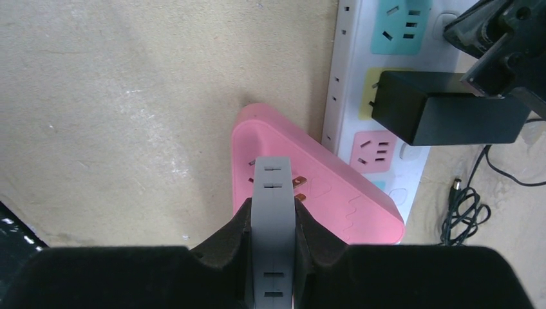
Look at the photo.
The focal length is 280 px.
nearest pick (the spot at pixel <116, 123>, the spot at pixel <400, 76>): the spot at pixel <400, 76>
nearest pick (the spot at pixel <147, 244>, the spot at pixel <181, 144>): the spot at pixel <181, 144>
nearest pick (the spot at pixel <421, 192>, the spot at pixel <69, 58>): the spot at pixel <69, 58>
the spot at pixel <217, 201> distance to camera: 22.9 centimeters
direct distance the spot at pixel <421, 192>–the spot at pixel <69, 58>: 29.9 centimeters
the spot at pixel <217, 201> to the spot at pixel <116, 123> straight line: 9.4 centimeters
